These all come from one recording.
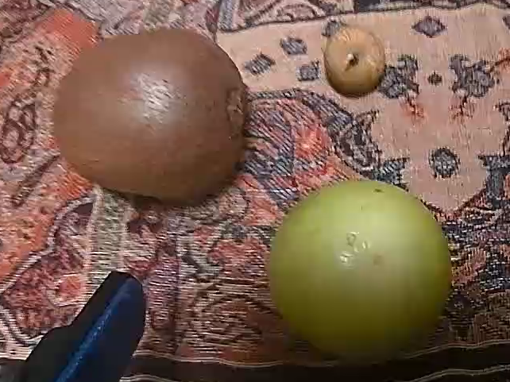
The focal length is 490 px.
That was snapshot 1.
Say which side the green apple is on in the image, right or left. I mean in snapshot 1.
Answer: right
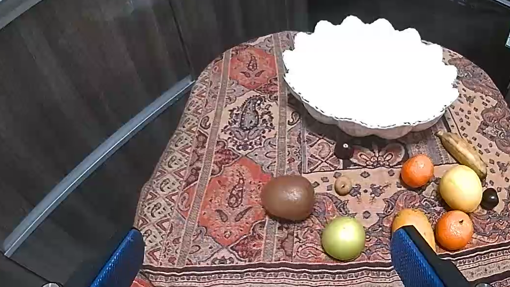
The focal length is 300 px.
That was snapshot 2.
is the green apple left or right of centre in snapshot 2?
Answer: right
